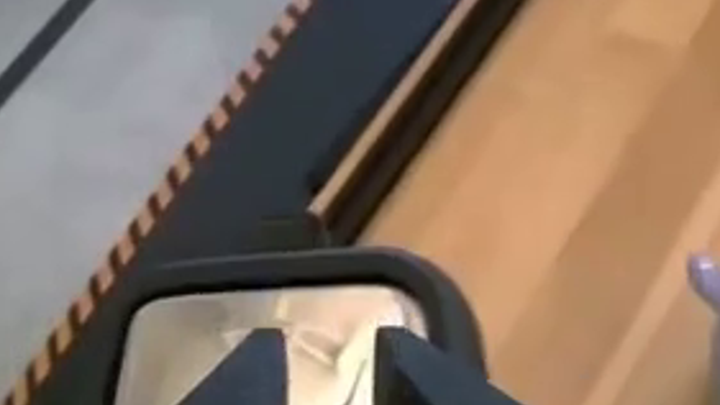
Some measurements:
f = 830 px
Quick one: depth of the spot at pixel (457, 98), in cm? A rough figure will do. Format: JSON
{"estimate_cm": 52}
Which is nearest the camera out of the spot at pixel (554, 262) and the spot at pixel (73, 203)? Format: JSON
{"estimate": "spot at pixel (554, 262)"}
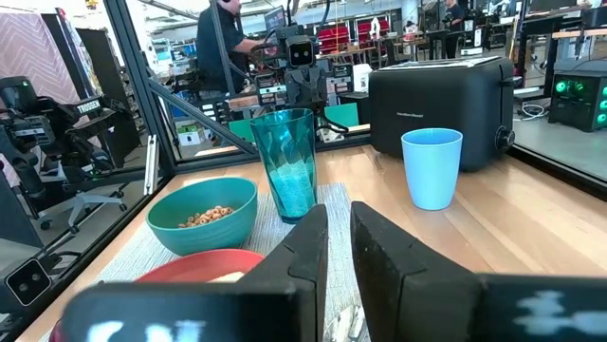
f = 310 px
Quick one: depth of the spot at pixel (575, 202), in cm? A rough figure will do. Format: JSON
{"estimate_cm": 40}
Which is nearest the camera out of the spot at pixel (344, 242) and the spot at pixel (450, 29)? Format: JSON
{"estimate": "spot at pixel (344, 242)"}
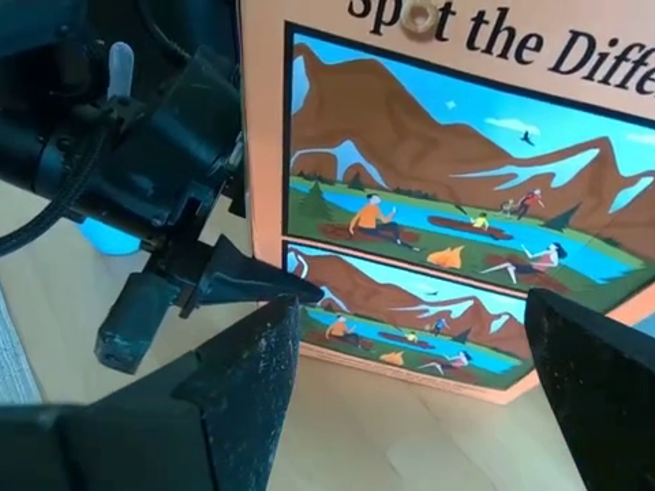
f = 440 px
Quick one: depth of the spot at pixel (612, 37), in cm? A rough figure will do. Format: JSON
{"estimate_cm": 10}
Which is nearest the camera out of the spot at pixel (130, 108) and the spot at pixel (425, 446)? Format: JSON
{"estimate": "spot at pixel (130, 108)"}
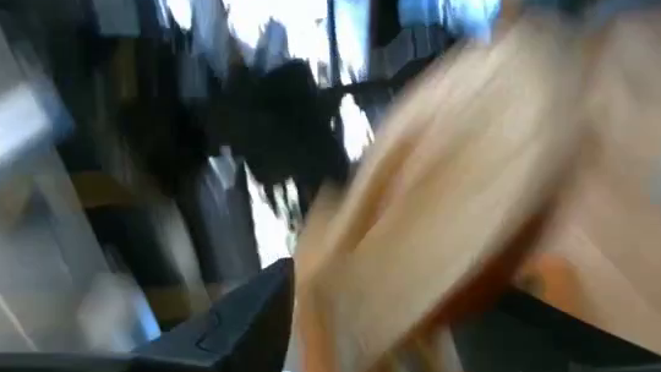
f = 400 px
Quick one: depth of the spot at pixel (191, 333), in cm? A rough figure will do. Format: JSON
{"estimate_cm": 7}
Which is nearest the camera out of the spot at pixel (623, 249) and the spot at pixel (56, 367)? Format: JSON
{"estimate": "spot at pixel (56, 367)"}
